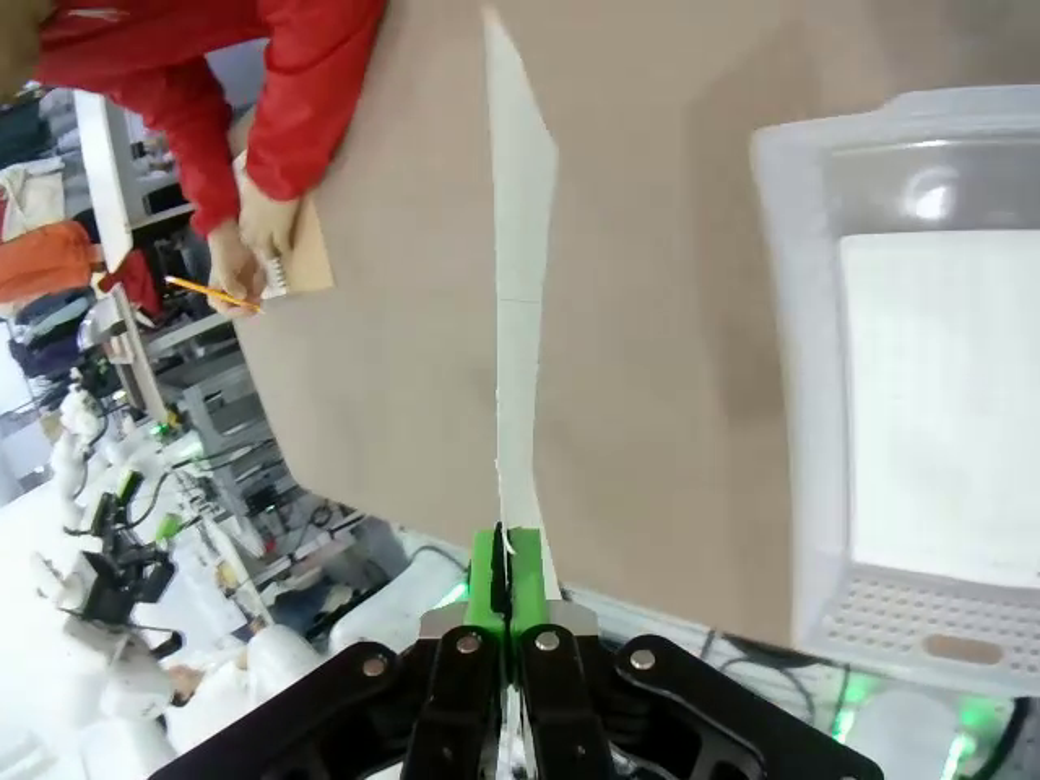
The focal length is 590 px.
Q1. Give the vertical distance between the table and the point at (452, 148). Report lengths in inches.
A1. approximately 0.0 in

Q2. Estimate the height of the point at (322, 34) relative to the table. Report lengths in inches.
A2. approximately 2.1 in

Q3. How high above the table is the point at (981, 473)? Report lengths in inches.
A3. approximately 0.0 in

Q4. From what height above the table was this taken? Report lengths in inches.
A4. approximately 12.7 in

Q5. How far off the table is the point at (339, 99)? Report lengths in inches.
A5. approximately 0.7 in

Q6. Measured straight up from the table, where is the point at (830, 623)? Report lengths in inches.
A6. approximately 2.2 in

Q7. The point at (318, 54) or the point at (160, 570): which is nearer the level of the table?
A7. the point at (318, 54)

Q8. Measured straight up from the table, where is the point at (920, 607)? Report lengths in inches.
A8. approximately 1.1 in

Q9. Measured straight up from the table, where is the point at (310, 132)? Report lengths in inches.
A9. approximately 1.4 in

